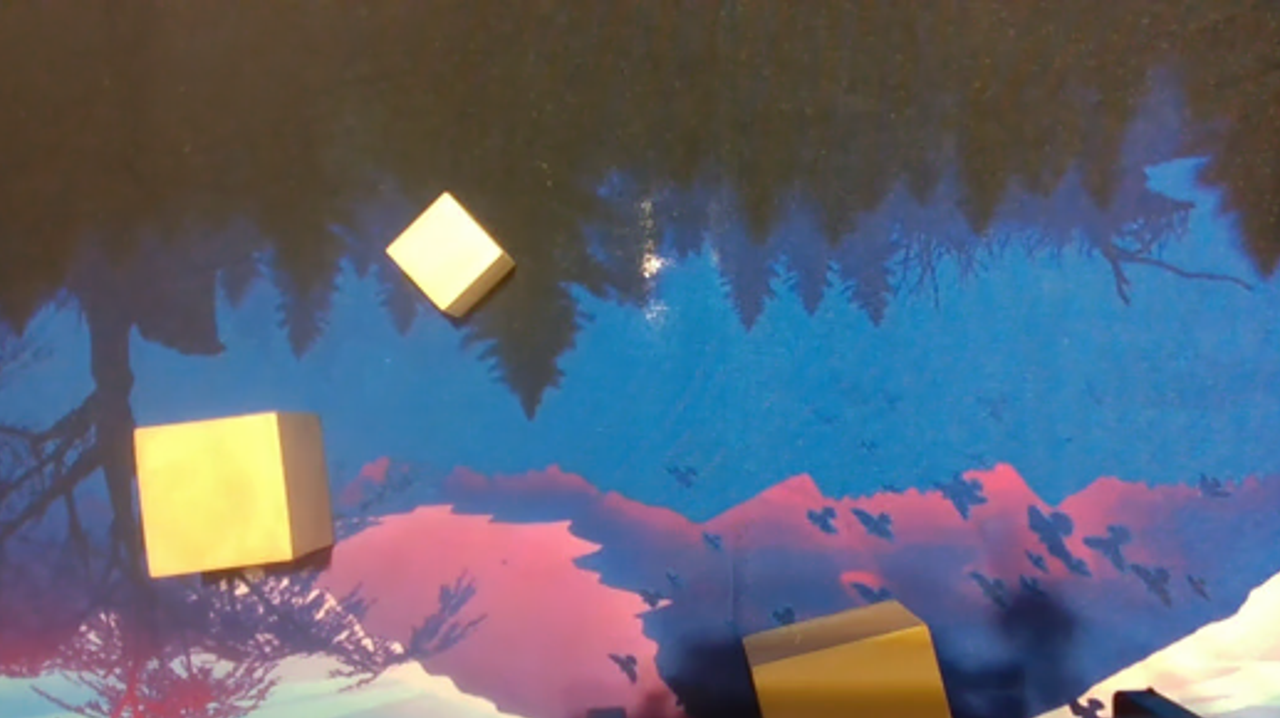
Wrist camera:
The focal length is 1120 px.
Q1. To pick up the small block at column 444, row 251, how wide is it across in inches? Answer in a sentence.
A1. To fit around the small block at column 444, row 251, the fingers should spread 1.4 inches.

